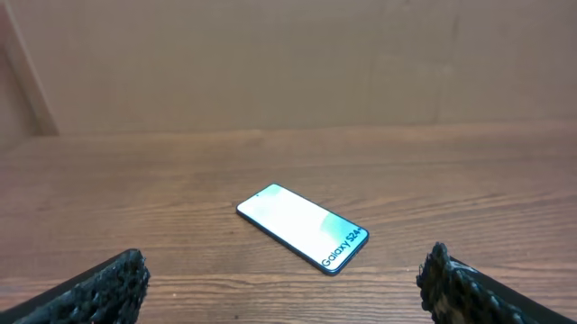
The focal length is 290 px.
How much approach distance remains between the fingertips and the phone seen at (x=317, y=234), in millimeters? About 193 mm.
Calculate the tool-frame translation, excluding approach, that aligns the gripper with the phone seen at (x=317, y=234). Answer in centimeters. Right by 3 cm; down by 15 cm.
